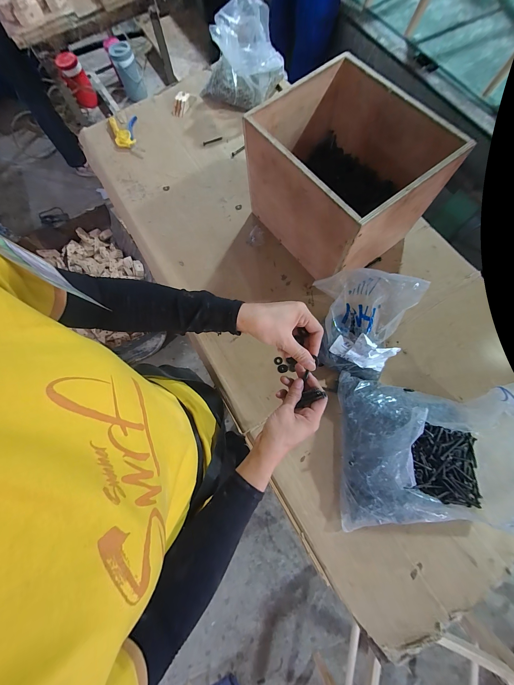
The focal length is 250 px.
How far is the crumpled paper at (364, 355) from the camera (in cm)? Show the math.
Edges: (329, 350), (400, 349)
Physical size: about 14.4 cm
Size in pixels = sqrt((400 - 329)^2 + (350 - 349)^2) = 71 px
Depth = focal length * physical size / size in pixels = 250 * 14.4 / 71 = 50.7 cm
